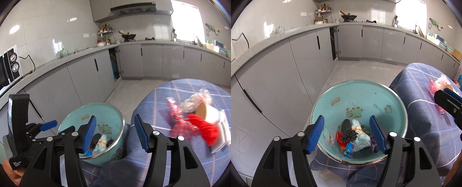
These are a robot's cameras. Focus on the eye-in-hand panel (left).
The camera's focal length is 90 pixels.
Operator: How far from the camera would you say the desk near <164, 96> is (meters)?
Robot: approximately 0.267 m
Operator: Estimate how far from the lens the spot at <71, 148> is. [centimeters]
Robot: approximately 5.4 cm
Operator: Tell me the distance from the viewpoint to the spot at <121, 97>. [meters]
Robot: approximately 1.375 m
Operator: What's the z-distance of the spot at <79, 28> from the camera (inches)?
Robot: approximately 48.4 in
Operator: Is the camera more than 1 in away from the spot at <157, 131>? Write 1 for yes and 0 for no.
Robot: 1
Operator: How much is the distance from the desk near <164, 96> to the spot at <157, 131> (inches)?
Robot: approximately 9.3 in
